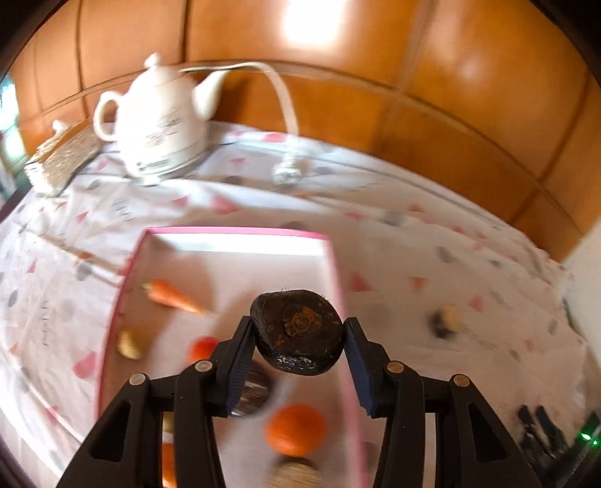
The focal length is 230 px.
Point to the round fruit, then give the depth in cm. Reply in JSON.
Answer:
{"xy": [299, 332], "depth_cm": 9.9}

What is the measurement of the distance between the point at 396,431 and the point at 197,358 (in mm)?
136

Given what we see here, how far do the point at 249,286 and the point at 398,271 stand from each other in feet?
0.548

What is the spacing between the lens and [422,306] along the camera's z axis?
229 millimetres

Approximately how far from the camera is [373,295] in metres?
0.226

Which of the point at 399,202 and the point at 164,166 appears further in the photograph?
the point at 399,202

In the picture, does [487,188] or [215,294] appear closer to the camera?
[215,294]

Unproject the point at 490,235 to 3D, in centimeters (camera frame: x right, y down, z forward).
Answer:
(38.4, -5.3, 34.3)

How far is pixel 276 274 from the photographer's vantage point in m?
0.216

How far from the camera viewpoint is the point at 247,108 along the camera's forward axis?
0.333 m

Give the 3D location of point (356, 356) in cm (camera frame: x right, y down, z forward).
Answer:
(2.3, 3.8, 8.5)

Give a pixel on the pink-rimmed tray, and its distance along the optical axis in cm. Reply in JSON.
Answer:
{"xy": [240, 234], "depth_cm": 21.0}

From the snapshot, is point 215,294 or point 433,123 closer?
point 215,294

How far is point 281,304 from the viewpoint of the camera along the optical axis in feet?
0.358

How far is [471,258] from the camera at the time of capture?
28.8 centimetres

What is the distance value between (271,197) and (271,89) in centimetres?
21.0

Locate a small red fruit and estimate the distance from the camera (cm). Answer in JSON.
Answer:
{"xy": [203, 347], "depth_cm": 14.4}

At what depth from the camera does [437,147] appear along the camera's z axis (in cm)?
31.5

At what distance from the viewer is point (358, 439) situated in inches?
4.57

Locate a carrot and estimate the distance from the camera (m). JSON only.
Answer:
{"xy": [173, 297], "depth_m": 0.171}

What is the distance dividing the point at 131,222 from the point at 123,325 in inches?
5.79

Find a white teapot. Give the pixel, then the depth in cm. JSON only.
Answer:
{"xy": [158, 124], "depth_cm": 21.9}
